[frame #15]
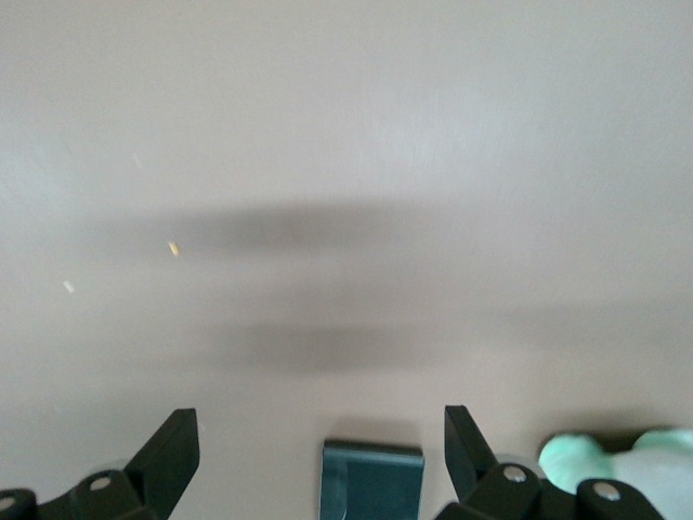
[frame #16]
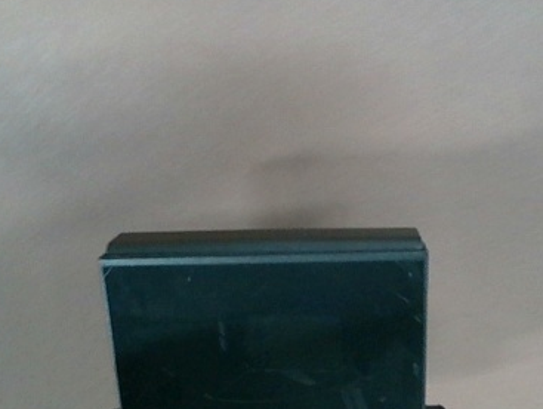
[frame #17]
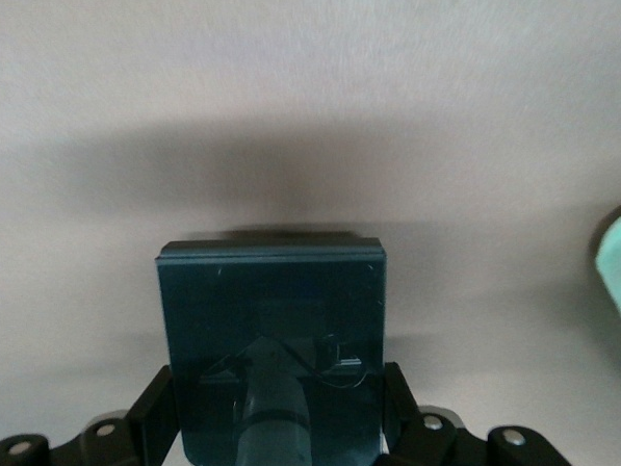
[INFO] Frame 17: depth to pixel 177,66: 12.8 cm
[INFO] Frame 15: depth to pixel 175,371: 29.2 cm
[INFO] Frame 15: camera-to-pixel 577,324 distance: 26.7 cm
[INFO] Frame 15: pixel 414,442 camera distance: 29.1 cm
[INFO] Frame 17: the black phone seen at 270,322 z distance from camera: 12.1 cm
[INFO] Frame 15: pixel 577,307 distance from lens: 26.5 cm
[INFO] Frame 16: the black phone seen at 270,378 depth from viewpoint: 12.5 cm
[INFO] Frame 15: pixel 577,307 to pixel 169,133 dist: 28.0 cm
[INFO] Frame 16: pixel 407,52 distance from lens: 16.6 cm
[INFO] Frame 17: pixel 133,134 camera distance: 13.5 cm
